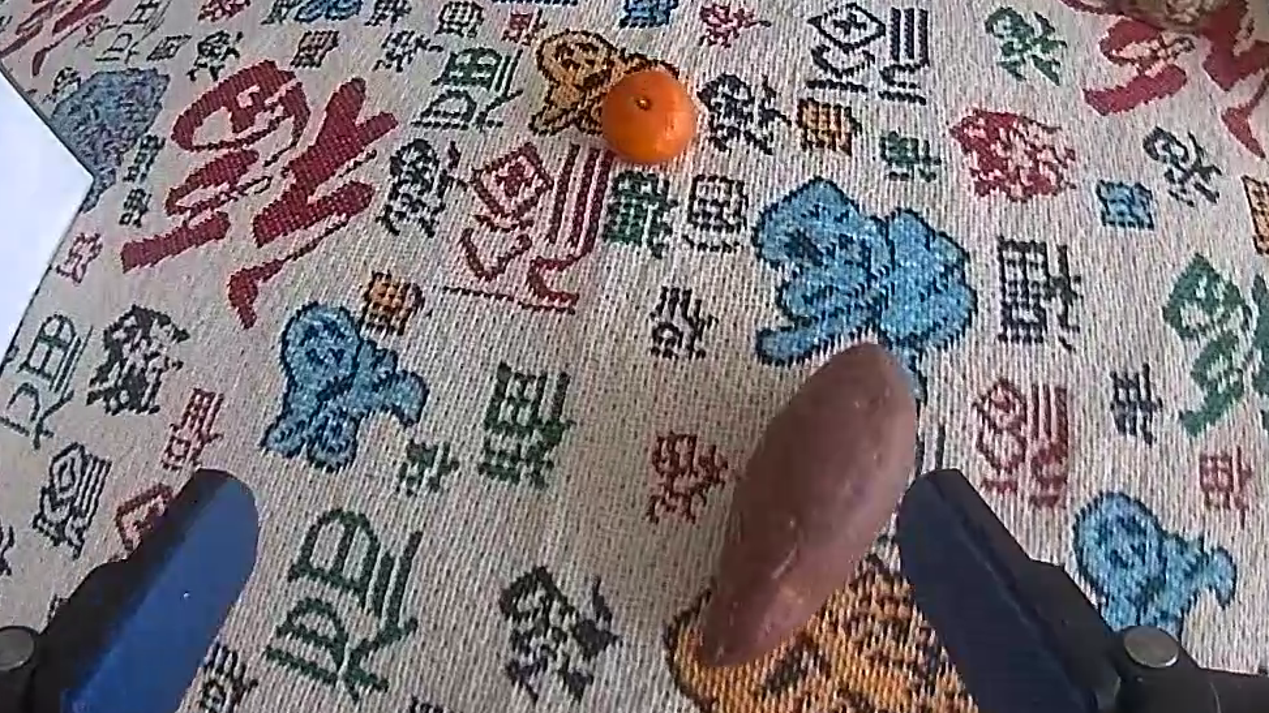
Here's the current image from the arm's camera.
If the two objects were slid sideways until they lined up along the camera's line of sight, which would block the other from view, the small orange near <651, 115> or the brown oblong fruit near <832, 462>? the brown oblong fruit
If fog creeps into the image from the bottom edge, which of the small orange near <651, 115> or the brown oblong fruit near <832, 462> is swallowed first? the brown oblong fruit
